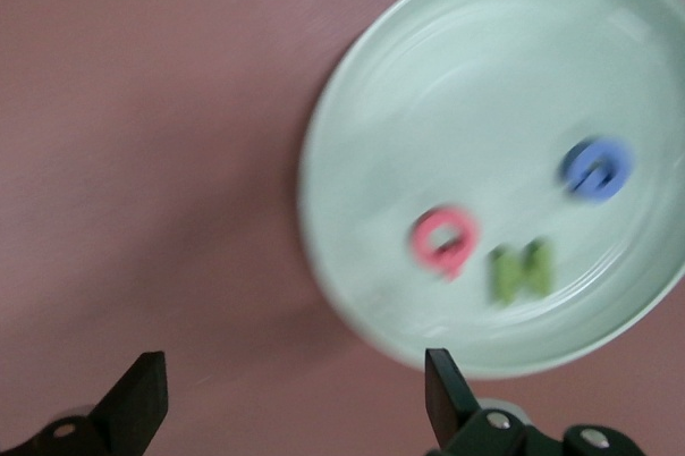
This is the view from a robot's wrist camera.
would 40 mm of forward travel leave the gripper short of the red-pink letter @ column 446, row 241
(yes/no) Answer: Yes.
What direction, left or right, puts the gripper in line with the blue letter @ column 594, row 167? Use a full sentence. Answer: The blue letter @ column 594, row 167 lies to the gripper's right.
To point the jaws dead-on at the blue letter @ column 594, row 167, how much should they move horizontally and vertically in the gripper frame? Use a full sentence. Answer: The in-plane displacement from the gripper axis to the blue letter @ column 594, row 167 amounts to 146 mm right and 68 mm up.
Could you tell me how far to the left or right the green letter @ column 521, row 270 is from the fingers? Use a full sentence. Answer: The side-to-side move that centers the gripper on the green letter @ column 521, row 270 is 116 mm right.
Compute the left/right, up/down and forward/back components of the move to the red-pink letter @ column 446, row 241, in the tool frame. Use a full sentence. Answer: In the end effector's frame, the offset from the fingertips to the red-pink letter @ column 446, row 241 is 74 mm right, 30 mm up and 66 mm forward.
